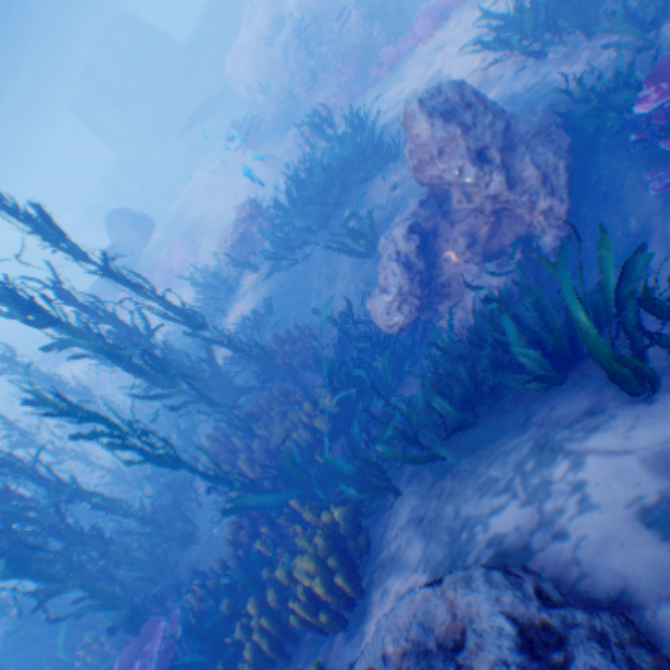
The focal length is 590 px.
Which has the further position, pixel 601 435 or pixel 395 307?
pixel 395 307

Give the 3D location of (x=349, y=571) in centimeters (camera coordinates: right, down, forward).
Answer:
(18, 256, 650)

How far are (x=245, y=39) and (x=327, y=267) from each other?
21.7 metres

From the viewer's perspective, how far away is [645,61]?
26.1 feet

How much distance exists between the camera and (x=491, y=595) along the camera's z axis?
3449 mm

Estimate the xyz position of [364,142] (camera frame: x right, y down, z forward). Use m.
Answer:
(0.66, -4.21, 12.58)

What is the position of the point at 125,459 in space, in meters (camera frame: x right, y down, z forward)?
(-2.61, 1.56, 7.59)

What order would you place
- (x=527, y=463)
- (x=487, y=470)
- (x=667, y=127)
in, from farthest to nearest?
(x=667, y=127)
(x=487, y=470)
(x=527, y=463)

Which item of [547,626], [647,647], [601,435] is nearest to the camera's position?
[647,647]

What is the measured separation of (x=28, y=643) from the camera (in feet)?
38.1

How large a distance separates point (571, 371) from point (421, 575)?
2426 mm

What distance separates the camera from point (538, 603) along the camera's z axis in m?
3.28

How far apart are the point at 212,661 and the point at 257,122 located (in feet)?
61.2

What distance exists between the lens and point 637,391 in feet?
15.6

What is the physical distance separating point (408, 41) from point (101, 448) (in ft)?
52.1

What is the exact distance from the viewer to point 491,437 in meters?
5.84

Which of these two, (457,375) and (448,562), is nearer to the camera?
(448,562)

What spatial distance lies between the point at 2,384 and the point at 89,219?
16.4 meters

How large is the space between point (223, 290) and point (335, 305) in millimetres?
4953

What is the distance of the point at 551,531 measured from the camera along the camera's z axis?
4102 millimetres

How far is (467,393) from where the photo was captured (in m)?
6.54

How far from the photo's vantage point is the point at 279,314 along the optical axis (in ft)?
42.0

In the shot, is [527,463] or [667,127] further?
[667,127]
